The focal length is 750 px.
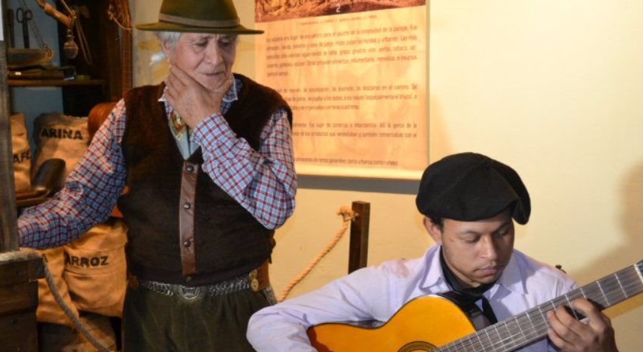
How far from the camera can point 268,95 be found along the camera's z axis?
7.00 ft

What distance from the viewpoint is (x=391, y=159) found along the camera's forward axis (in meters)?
3.15

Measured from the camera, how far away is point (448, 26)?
297 cm

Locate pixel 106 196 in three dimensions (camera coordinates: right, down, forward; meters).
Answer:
(-0.63, 0.06, 2.19)

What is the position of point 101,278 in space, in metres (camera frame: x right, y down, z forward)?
(-1.03, 0.48, 3.51)

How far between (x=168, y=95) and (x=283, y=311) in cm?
66

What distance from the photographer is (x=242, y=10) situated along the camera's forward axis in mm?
3654

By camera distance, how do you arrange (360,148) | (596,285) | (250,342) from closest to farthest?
(596,285)
(250,342)
(360,148)

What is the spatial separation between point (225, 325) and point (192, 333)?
0.30 ft

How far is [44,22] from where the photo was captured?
153 inches

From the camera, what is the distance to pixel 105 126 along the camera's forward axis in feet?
7.10

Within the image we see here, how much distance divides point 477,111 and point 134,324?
1.55 meters

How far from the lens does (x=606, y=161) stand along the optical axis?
2.66m

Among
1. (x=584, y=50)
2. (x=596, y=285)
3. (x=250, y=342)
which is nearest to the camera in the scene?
(x=596, y=285)

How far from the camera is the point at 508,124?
113 inches

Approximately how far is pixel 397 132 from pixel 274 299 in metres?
1.15

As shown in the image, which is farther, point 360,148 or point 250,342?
point 360,148

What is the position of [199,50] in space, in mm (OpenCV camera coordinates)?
(-335, -345, 2051)

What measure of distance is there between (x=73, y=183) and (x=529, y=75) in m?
1.68

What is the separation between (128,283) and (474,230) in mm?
1035

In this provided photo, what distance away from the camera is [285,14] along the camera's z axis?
344 cm

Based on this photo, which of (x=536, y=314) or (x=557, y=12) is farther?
(x=557, y=12)

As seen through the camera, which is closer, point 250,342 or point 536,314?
point 536,314
